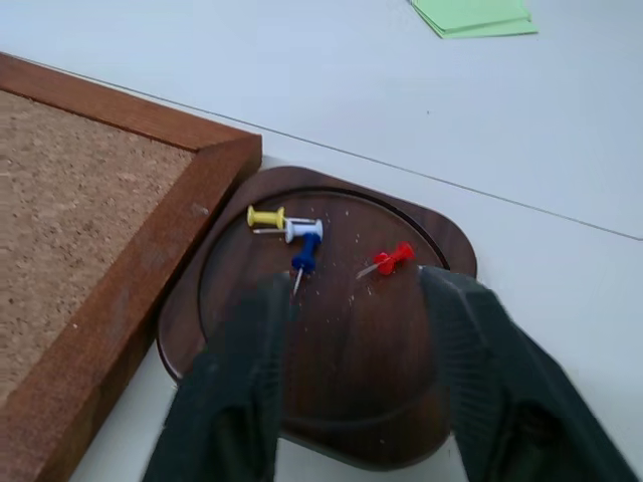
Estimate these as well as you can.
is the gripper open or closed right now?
The gripper is open, with a clear gap between its two fingers.
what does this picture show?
A wrist camera view of a robot gripper over a dark wooden tray with a few colored pushpins, next to a cork board on a white surface.
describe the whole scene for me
A dark brown wooden tray with rounded corners sits on a white surface, holding a yellow, a white, a blue and a red pushpin. A wood-framed cork board is on the left, and some green paper notes are at the top. Two dark, blurry gripper fingers reach in from the bottom.
How far away from the viewer does the surface at (354, 199) sit? In millimeters, please.
It's roughly 158 mm from the lens.
Estimate the true distance between the tray at (332, 393) and the surface at (438, 356). In millimeters, please.
Around 45 mm, point to point.
